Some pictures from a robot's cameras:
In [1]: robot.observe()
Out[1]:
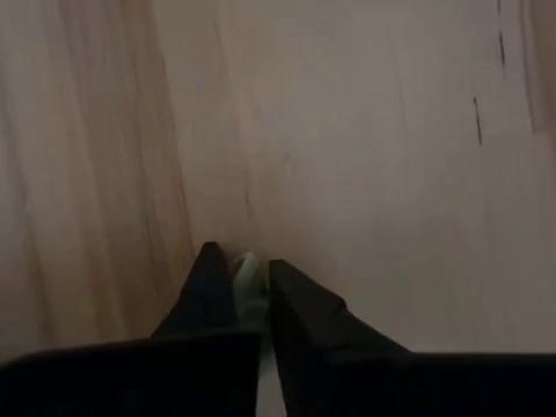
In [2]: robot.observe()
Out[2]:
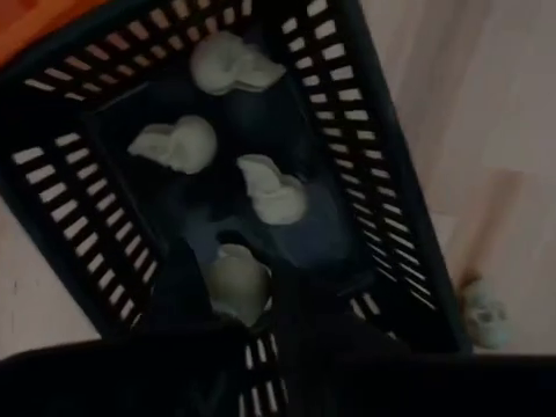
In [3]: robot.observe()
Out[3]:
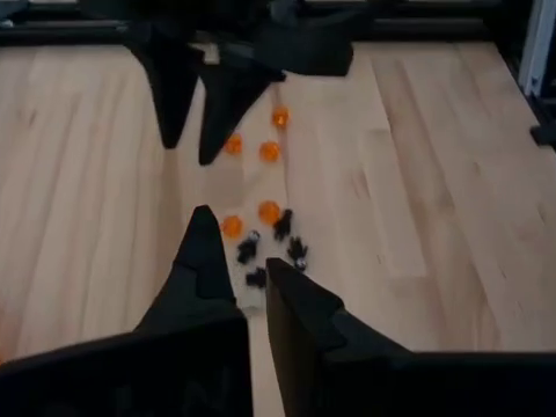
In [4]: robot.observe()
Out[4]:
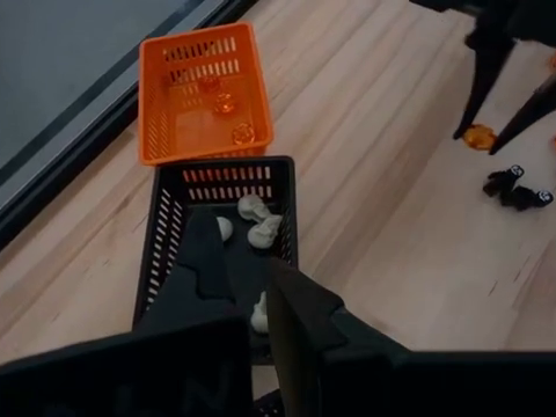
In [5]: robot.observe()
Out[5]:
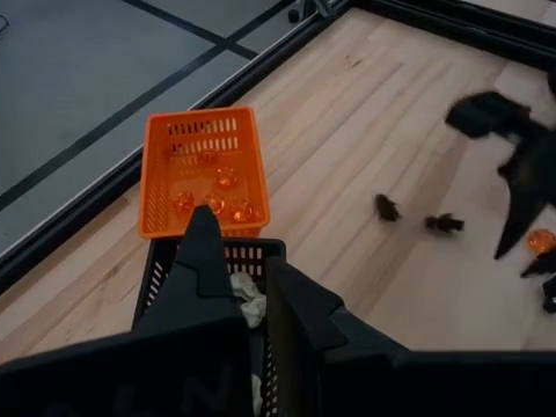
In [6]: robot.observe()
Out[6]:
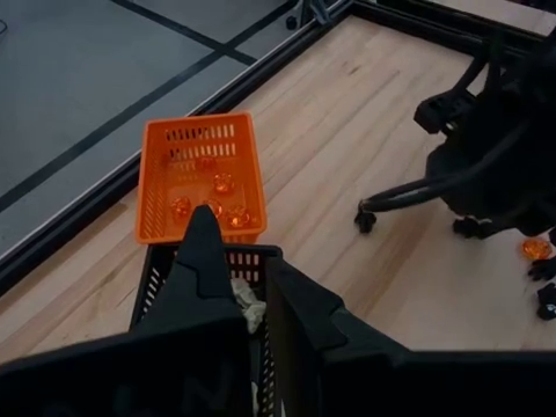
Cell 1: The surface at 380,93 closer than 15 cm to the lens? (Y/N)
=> Y
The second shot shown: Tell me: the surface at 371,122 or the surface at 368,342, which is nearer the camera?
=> surface at 368,342
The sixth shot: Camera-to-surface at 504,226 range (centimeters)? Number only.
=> 34.3
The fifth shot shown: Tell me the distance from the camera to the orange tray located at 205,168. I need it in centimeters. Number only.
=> 42.3
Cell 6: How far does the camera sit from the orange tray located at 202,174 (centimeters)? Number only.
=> 42.4
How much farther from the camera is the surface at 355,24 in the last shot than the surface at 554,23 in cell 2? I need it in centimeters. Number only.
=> 46.1
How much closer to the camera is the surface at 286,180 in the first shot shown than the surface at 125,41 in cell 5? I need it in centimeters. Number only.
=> 199.3
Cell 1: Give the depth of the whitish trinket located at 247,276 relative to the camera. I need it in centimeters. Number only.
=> 10.3
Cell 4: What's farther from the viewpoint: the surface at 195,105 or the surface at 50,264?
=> surface at 195,105
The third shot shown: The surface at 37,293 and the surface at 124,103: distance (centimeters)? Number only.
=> 25.1
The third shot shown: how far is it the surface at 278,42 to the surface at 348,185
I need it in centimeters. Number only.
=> 26.5
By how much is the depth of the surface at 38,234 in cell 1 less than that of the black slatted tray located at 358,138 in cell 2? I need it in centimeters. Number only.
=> 3.2
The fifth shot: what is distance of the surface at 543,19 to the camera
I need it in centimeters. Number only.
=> 60.8
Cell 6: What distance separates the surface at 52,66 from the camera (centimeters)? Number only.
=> 196.2
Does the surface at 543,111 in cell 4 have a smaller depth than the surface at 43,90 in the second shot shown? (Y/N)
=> N
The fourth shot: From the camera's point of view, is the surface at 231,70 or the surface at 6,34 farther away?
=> surface at 6,34
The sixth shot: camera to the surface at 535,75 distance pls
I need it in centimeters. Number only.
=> 19.7
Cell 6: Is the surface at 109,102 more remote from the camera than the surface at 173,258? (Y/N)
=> Y
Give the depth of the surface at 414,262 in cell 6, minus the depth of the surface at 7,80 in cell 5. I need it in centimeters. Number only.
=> -149.0
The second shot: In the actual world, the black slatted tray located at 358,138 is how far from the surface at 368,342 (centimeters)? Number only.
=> 7.9
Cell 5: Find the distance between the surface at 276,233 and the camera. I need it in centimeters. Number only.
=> 38.1
